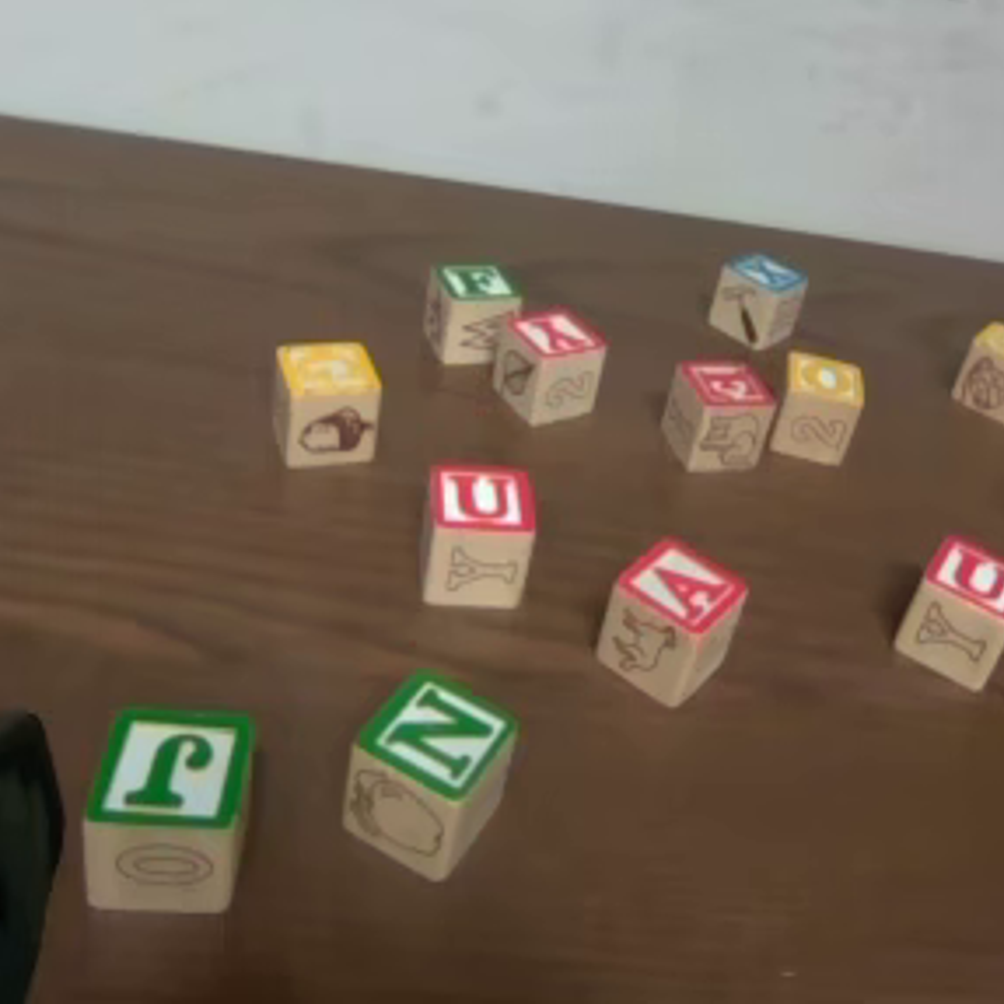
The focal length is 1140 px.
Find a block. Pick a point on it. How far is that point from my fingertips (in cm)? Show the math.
Where the fingertips would meet: pixel (581, 779), depth ≈ 9.5 cm
Block: pixel (169, 806), depth ≈ 23.4 cm
Forward = object depth − fingertip depth = 23.4 − 9.5 = 13.9 cm
Right of the fingertips ≈ -8.7 cm
Down from the fingertips ≈ 5.5 cm
Distance = √(forward² + right² + down²) = √(13.9² + (-8.7)² + 5.5²) = 17.3 cm
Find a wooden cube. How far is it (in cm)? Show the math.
Location: (673, 599)
Edges: (632, 685), (705, 562)
Apparent size = √((705 − 632)² + (685 − 562)²) = 143 px
True size ≈ 4.1 cm
Distance = focal length × true size ÷ apparent size = 1140 × 4.1 ÷ 143 = 32.7 cm
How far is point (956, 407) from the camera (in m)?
0.503
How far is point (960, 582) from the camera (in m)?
0.351
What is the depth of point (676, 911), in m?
0.270
